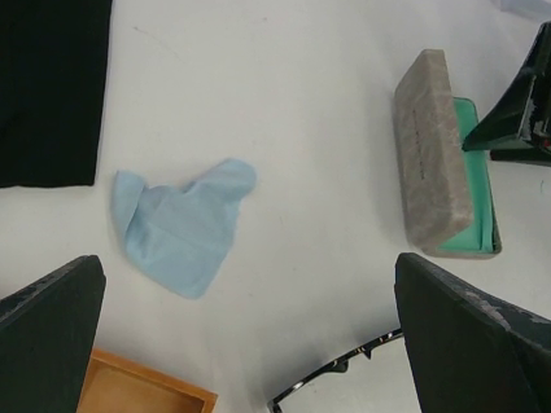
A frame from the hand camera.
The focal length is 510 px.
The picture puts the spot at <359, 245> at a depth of 43.5 centimeters.
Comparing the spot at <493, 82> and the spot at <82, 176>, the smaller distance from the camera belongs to the spot at <82, 176>.
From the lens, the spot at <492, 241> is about 44.3 centimeters away.
